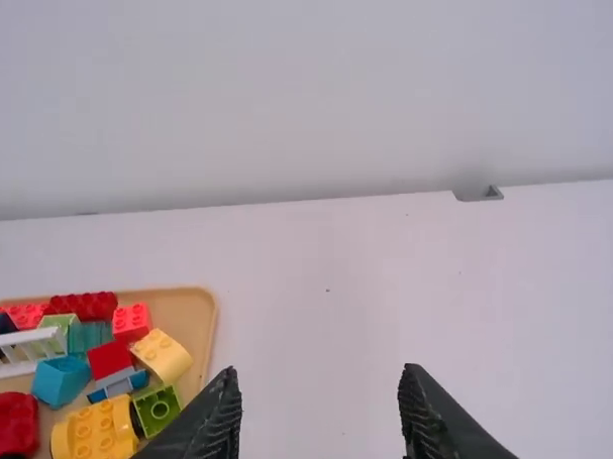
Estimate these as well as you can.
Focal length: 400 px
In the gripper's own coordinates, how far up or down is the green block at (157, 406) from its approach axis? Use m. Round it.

Down: 0.18 m

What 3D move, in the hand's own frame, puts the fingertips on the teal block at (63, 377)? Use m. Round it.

Left: 0.21 m, down: 0.17 m and forward: 0.18 m

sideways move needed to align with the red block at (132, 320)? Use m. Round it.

Left: 0.18 m

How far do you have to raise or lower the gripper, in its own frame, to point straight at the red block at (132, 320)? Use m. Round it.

Down: 0.16 m

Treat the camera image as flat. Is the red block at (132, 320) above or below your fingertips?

Above

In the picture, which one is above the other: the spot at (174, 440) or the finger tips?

The finger tips

